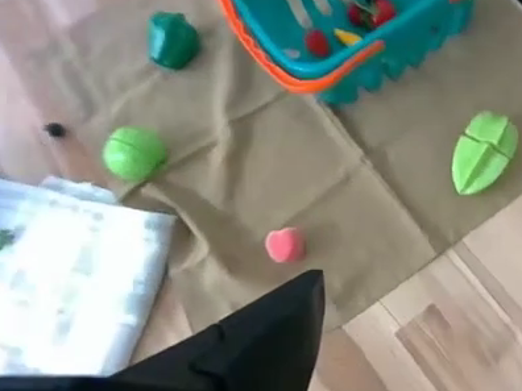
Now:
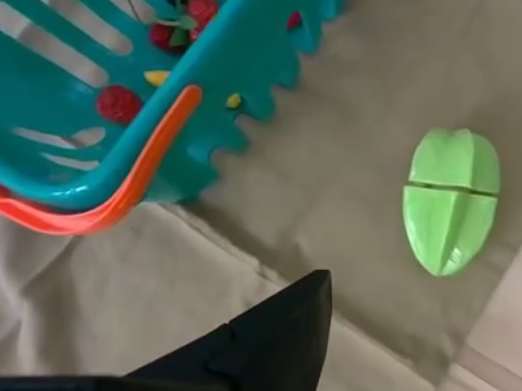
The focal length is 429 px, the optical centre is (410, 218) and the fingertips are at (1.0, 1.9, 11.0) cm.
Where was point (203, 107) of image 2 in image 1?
[378, 56]
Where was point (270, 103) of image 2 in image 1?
[401, 72]
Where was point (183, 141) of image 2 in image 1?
[359, 70]
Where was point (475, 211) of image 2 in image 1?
[493, 162]
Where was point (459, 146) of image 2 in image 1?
[497, 122]
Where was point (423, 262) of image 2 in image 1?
[455, 181]
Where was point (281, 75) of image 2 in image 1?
[413, 57]
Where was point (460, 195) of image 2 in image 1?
[489, 147]
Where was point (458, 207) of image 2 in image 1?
[485, 155]
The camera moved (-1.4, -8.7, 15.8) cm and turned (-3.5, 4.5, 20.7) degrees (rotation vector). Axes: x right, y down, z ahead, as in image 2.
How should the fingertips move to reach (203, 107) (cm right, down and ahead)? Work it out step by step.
Same point in image 1: (378, 56)
Lens distortion: small
With the camera's turn undone = (378, 56) rotated by (3.5, -4.5, -20.7) degrees = (281, 52)
Disparity in x = 281 − 203 = 78 px
Pixels from centre = 281 − 410 = -129 px
Depth = (focal length × move right − pixels from centre × move ahead) ÷ disparity = (429 × (-1.4) − (-129) × 15.8) ÷ 78 = (-600.6 − (-2038.2)) ÷ 78 = 1437.6 ÷ 78 = 18.4 cm
Right of the camera = (x − centre x) × depth ÷ focal length = (203 − 410) × 18.4 ÷ 429 = -8.9 cm
Down from the camera = (y − centre y) × depth ÷ focal length = (107 − 218) × 18.4 ÷ 429 = -4.8 cm
Offset = (right, down, depth) − fingertips = (-8.9, -4.8, 18.4) − (1.0, 1.9, 11.0) = (-9.9, -6.7, 7.4) cm
Between the fingers? no
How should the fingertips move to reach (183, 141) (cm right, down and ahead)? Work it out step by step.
Same point in image 1: (359, 70)
Lens distortion: small
With the camera's turn undone = (359, 70) rotated by (3.5, -4.5, -20.7) degrees = (268, 73)
Disparity in x = 268 − 183 = 85 px
Pixels from centre = 268 − 410 = -142 px
Depth = (focal length × move right − pixels from centre × move ahead) ÷ disparity = (429 × (-1.4) − (-142) × 15.8) ÷ 85 = (-600.6 − (-2243.6)) ÷ 85 = 1643 ÷ 85 = 19.3 cm
Right of the camera = (x − centre x) × depth ÷ focal length = (183 − 410) × 19.3 ÷ 429 = -10.2 cm
Down from the camera = (y − centre y) × depth ÷ focal length = (141 − 218) × 19.3 ÷ 429 = -3.5 cm
Offset = (right, down, depth) − fingertips = (-10.2, -3.5, 19.3) − (1.0, 1.9, 11.0) = (-11.2, -5.4, 8.3) cm
Between the fingers? no
